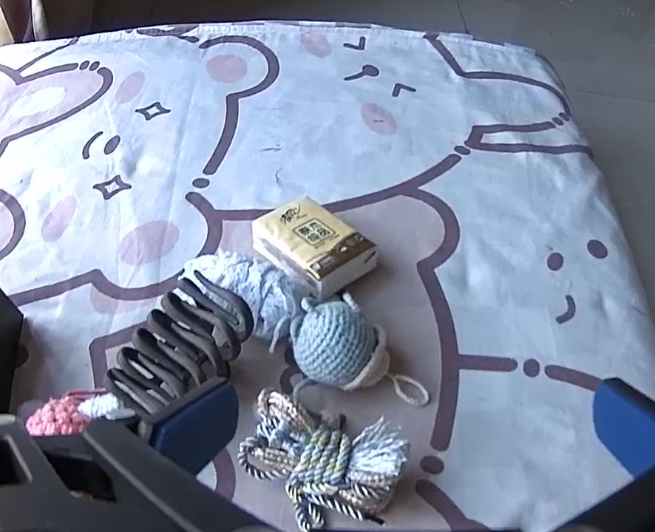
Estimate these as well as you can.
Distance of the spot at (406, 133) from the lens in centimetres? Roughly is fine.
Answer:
48 centimeters
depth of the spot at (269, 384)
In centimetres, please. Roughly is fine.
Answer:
34 centimeters
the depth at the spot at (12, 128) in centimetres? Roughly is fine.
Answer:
50 centimeters
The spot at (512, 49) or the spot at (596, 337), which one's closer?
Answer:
the spot at (596, 337)
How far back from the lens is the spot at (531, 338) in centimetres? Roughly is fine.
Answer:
36 centimeters
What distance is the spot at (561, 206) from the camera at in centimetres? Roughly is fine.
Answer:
43 centimeters
